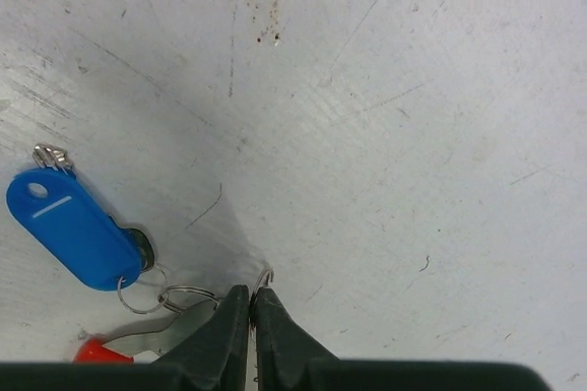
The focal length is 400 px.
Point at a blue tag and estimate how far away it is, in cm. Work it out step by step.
Position in the image: (49, 202)
Edge pixels: (22, 173), (131, 283)
Size in pixels = sqrt((131 - 22)^2 + (283 - 173)^2) = 155 px
Physical size ≈ 4.8 cm
Depth = focal length * physical size / size in pixels = 400 * 4.8 / 155 = 12.4 cm
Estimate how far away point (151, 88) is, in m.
0.11
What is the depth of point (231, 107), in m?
0.12
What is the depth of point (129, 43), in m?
0.10
